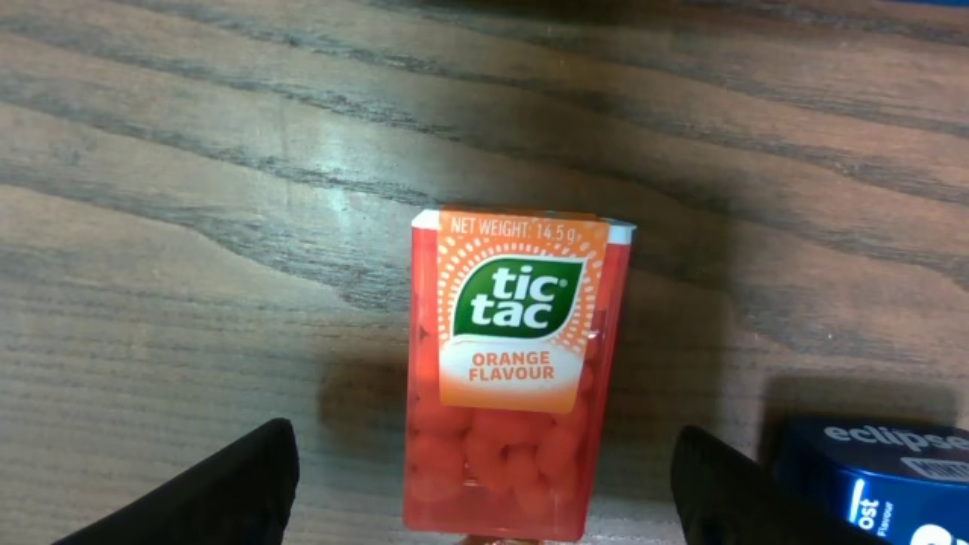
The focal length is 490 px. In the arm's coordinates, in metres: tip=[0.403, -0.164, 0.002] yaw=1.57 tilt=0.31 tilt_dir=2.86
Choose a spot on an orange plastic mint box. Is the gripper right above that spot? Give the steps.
Orange plastic mint box: at (520, 273)
Where the gripper would land: (475, 455)
Gap right in the picture ≈ 0.008 m
Gap up in the picture ≈ 0.038 m
Picture right, in the arm's axes = (cos(yaw), sin(yaw)) = (cos(1.57), sin(1.57)) = (0.001, 1.000)
Picture up, in the arm's axes = (-sin(yaw), cos(yaw)) = (-1.000, 0.001)
Move = gap right × picture right + gap up × picture up = 0.008 × (0.001, 1.000) + 0.038 × (-1.000, 0.001) = (-0.038, 0.008) m
Goal = tip + move = (0.403, -0.164) + (-0.038, 0.008) = (0.365, -0.156) m
Length of the move = √((-0.038)² + 0.008²) = 0.039 m
Lined up (within 0.02 m)? 0.039 ≥ 0.02, so no
